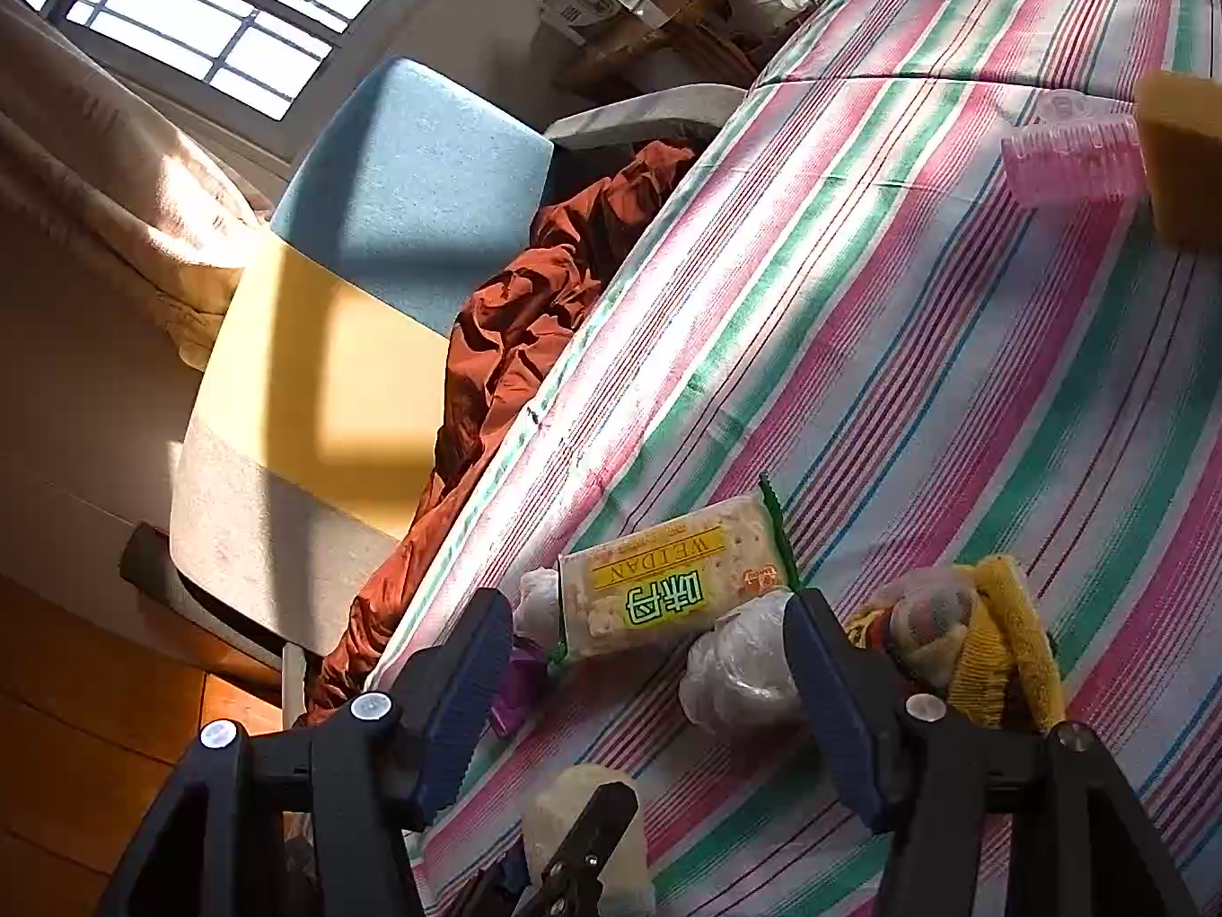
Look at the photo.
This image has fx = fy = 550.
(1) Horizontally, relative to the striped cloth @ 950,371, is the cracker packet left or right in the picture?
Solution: left
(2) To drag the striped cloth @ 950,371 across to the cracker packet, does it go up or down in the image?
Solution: down
